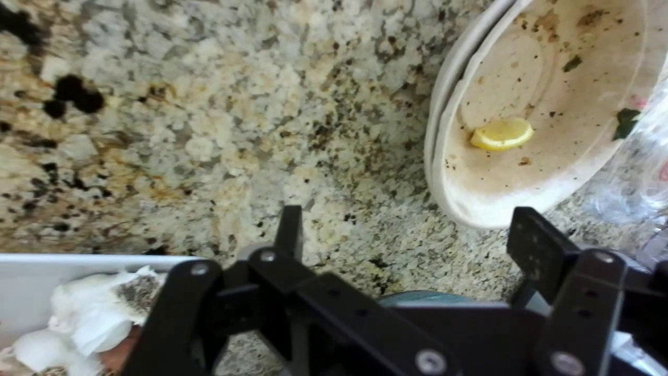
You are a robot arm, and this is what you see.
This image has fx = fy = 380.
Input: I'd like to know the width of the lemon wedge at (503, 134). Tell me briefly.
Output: Looks like 2.7 centimeters.
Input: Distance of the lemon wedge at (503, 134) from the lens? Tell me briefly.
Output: Close to 32.4 centimeters.
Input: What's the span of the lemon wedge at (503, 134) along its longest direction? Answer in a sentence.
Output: It's about 5.6 centimeters long.
